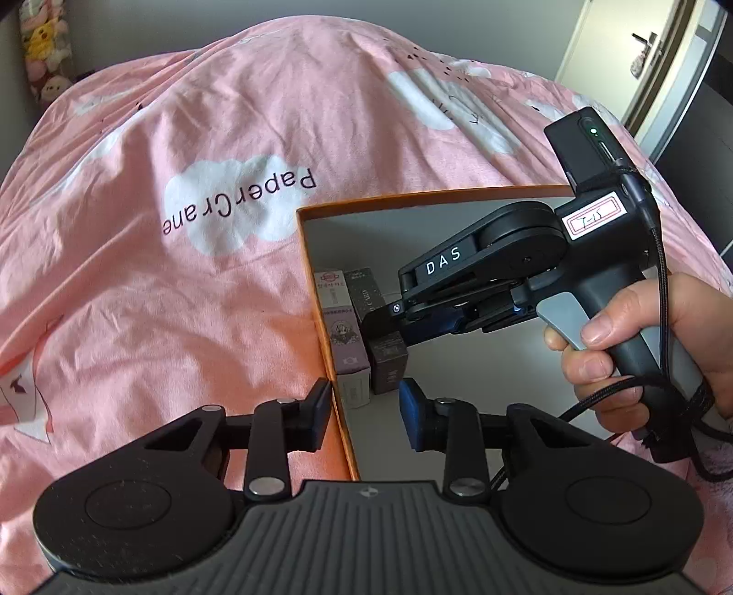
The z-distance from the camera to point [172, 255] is thirty-one centimetres.
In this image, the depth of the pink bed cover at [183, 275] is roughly thirty centimetres.
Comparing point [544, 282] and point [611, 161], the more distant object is point [544, 282].
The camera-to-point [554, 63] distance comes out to one hundred seventy-four centimetres.
